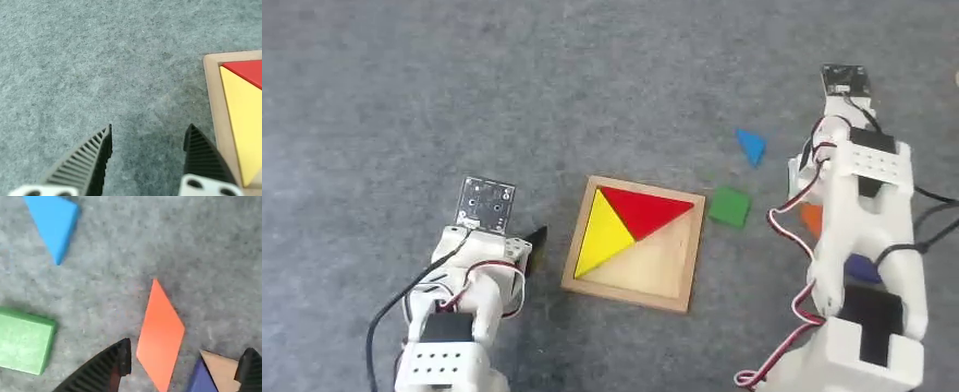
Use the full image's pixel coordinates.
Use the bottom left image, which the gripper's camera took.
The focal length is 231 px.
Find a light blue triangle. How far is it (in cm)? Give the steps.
Pixel: (50, 218)
Opposite edges: (37, 226), (78, 207)
Apparent size = sqrt((78 - 37)^2 + (226 - 207)^2) = 45 px
Physical size ≈ 2.6 cm
Distance from the camera = focal length * physical size / apparent size = 231 * 2.6 / 45 = 13.3 cm
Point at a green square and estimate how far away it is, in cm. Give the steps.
Pixel: (19, 339)
Opposite edges: (12, 369), (25, 313)
Apparent size = sqrt((25 - 12)^2 + (369 - 313)^2) = 57 px
Physical size ≈ 3.7 cm
Distance from the camera = focal length * physical size / apparent size = 231 * 3.7 / 57 = 15.0 cm
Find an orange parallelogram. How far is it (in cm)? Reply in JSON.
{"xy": [160, 335], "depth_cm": 14.3}
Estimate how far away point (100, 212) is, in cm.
13.7
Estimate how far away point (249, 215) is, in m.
0.14
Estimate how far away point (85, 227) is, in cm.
13.8
